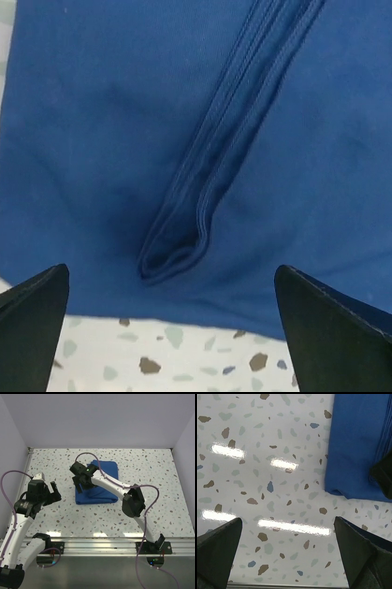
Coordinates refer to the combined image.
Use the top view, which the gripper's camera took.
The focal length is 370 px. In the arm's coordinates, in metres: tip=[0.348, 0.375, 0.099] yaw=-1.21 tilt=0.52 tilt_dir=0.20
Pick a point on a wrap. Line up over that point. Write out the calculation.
Wrap: pixel (242, 122)
Spot straight below the gripper: (165, 239)
Error right in the image ≈ 0.032 m
Error up in the image ≈ 0.057 m
Image right, in the arm's axes = (cos(yaw), sin(yaw)) = (cos(-1.21), sin(-1.21)) = (0.353, -0.936)
Image up, in the arm's axes = (-sin(yaw), cos(yaw)) = (0.936, 0.353)
Move = error right × image right + error up × image up = 0.032 × (0.353, -0.936) + 0.057 × (0.936, 0.353) = (0.065, -0.010) m
New position = tip + move = (0.348, 0.375) + (0.065, -0.010) = (0.413, 0.365) m
Distance to move = √(0.065² + (-0.010)²) = 0.066 m
Lined up to begin with (within 0.02 m)? 0.066 ≥ 0.02, so no
